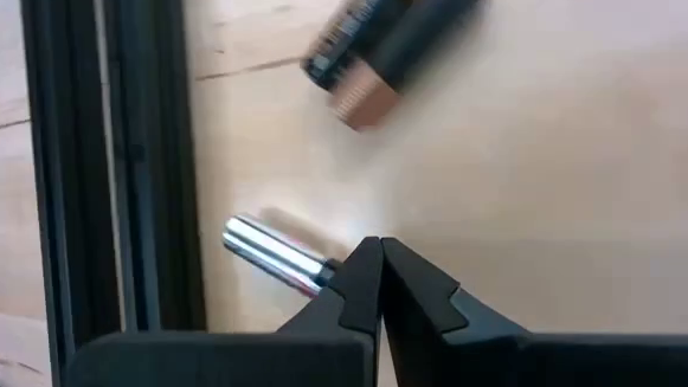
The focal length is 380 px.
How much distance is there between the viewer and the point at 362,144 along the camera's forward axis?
117 mm

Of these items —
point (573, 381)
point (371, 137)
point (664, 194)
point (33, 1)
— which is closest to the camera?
point (573, 381)

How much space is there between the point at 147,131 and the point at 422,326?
11.5 centimetres

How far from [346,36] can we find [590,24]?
6.0cm

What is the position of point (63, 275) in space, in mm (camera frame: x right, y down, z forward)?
(-117, 34, 160)

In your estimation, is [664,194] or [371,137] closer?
[664,194]

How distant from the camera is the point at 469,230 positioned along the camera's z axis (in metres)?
0.10

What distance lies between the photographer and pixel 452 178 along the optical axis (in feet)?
0.35

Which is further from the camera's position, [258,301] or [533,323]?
[258,301]

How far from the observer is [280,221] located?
13.3 cm

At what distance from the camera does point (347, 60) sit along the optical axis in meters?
0.11

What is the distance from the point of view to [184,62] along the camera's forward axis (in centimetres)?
14.7

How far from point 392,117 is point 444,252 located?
0.136 feet

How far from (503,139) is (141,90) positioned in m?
0.12

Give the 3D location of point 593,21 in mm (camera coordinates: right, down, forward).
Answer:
(59, -40, 88)

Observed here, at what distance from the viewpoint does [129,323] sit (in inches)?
5.65

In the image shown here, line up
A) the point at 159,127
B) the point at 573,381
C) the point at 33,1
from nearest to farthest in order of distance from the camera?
1. the point at 573,381
2. the point at 159,127
3. the point at 33,1

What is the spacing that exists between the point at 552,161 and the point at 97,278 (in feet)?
0.59

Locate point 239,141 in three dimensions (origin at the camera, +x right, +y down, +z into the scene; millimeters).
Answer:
(-37, -19, 138)

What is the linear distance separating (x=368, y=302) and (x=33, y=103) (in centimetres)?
17.5

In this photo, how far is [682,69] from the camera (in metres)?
0.08

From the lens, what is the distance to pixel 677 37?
82mm

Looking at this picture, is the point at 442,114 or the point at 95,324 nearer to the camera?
the point at 442,114
